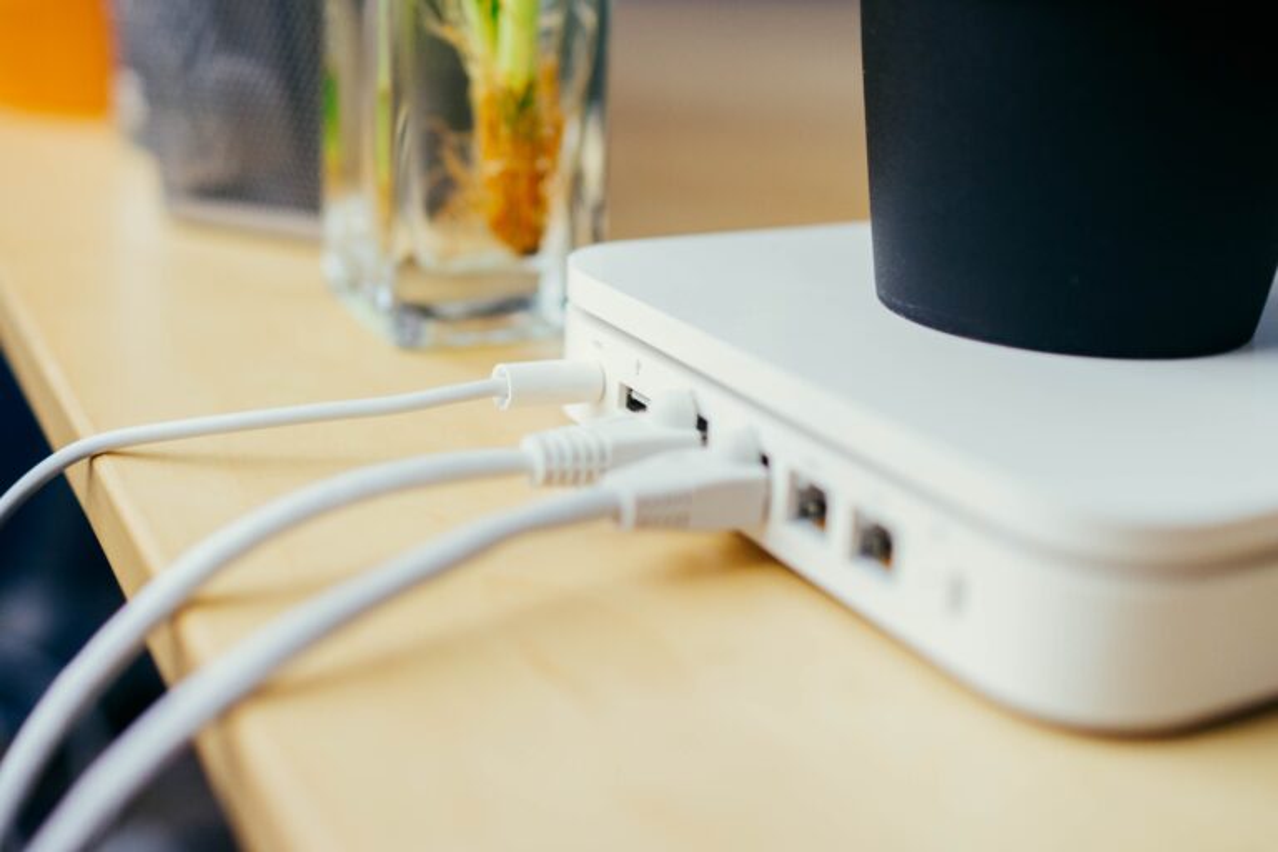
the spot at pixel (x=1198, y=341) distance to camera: 13.0 in.
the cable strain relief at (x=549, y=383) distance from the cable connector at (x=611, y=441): 1.6 in.
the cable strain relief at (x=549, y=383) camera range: 14.1 in.
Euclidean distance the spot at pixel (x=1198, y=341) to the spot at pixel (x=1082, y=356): 0.8 in.
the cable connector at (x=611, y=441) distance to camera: 12.6 in.
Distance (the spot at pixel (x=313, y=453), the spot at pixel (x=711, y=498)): 3.2 in.
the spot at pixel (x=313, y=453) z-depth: 14.1 in.
